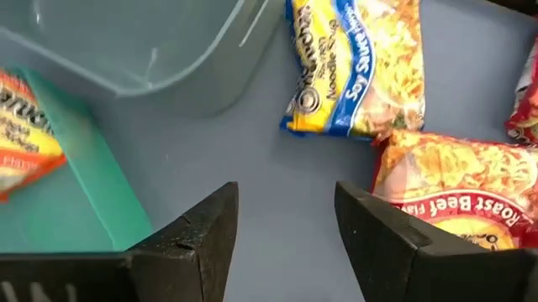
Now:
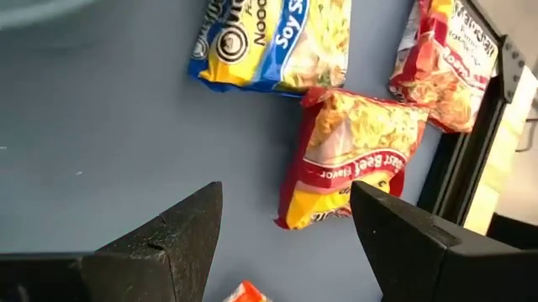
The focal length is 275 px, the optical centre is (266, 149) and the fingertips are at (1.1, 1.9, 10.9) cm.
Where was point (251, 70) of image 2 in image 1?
[324, 119]
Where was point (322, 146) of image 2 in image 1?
[386, 180]
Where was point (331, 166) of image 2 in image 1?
[397, 201]
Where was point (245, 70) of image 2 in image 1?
[319, 119]
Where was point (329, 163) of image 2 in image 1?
[395, 197]
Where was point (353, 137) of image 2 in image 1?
[421, 172]
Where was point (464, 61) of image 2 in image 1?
out of view
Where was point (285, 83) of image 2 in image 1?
[356, 128]
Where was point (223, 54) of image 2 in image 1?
[301, 109]
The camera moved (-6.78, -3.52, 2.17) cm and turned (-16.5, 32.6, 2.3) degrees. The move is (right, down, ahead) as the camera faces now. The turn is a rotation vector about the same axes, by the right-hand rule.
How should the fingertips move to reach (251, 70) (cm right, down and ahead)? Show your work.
In image 1: (324, 119)
Lens distortion: small
Corrected for the turn = (324, 119) rotated by (16.5, -32.6, -2.3) degrees = (156, 29)
Shift in x = 156 - 251 = -95 px
Pixels from centre = 156 - 266 = -110 px
Depth = (focal length · move right - pixels from centre · move ahead) / shift = (275 · (-6.78) - (-110) · 2.17) / (-95) = (-1864.5 - (-238.7)) / (-95) = -1625.8 / (-95) = 17.1 cm
Right of the camera = (x - centre x) · depth / focal length = (251 - 266) · 17.1 / 275 = -0.9 cm
Down from the camera = (y - centre y) · depth / focal length = (70 - 149) · 17.1 / 275 = -4.9 cm
From the fingertips = (right, down, depth) - fingertips = (-0.9, -4.9, 17.1) - (1.1, 1.9, 10.9) = (-2.0, -6.8, 6.2) cm
Would closing now pinch that exact spot? no
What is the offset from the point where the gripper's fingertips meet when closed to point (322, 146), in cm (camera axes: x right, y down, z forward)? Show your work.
In image 1: (386, 180)
Lens distortion: small
Corrected for the turn = (386, 180) rotated by (16.5, -32.6, -2.3) degrees = (221, 97)
Shift in x = 221 - 322 = -101 px
Pixels from centre = 221 - 266 = -45 px
Depth = (focal length · move right - pixels from centre · move ahead) / shift = (275 · (-6.78) - (-45) · 2.17) / (-101) = (-1864.5 - (-97.65)) / (-101) = -1766.85 / (-101) = 17.5 cm
Right of the camera = (x - centre x) · depth / focal length = (322 - 266) · 17.5 / 275 = 3.6 cm
Down from the camera = (y - centre y) · depth / focal length = (146 - 149) · 17.5 / 275 = -0.2 cm
From the fingertips = (right, down, depth) - fingertips = (3.6, -0.2, 17.5) - (1.1, 1.9, 10.9) = (2.5, -2.1, 6.6) cm
Would closing now pinch that exact spot? no
